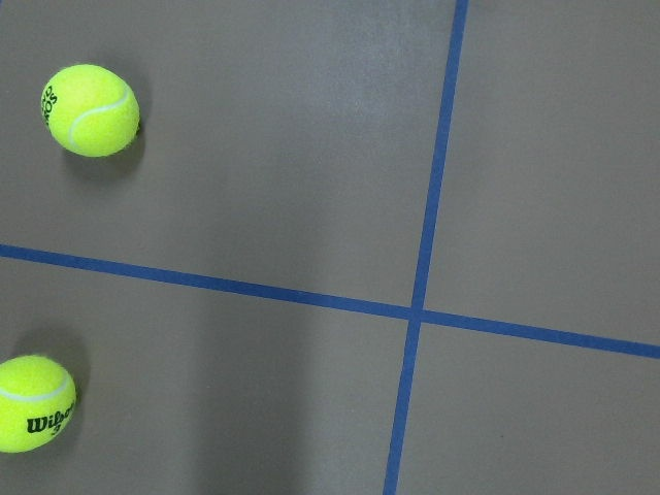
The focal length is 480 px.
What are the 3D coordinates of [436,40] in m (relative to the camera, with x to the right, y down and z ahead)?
(0.089, -0.172, 0.399)

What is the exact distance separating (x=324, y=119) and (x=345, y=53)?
5.9 centimetres

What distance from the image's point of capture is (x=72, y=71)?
345 mm

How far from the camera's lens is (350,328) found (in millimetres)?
389

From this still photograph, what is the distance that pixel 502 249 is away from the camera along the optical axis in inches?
15.30

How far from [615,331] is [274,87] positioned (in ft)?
1.13

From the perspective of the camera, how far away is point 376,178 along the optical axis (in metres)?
0.40

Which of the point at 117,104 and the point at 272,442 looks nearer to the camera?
the point at 117,104

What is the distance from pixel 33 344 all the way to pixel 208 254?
16.4cm

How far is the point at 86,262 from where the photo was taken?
397 mm

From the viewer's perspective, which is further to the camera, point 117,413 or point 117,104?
point 117,413

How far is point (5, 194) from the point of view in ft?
1.32

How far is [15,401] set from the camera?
0.33 m

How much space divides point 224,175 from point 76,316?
16.9 centimetres

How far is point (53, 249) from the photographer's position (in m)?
0.40

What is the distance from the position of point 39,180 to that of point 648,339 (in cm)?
51.9

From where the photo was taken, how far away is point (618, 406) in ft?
1.25

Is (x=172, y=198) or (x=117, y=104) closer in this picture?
(x=117, y=104)

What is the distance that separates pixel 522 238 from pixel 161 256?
0.30 metres

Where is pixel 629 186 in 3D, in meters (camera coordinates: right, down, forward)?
(0.245, -0.049, 0.389)

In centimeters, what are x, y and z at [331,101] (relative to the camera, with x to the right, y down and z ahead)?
(0.1, -12.1, 39.9)
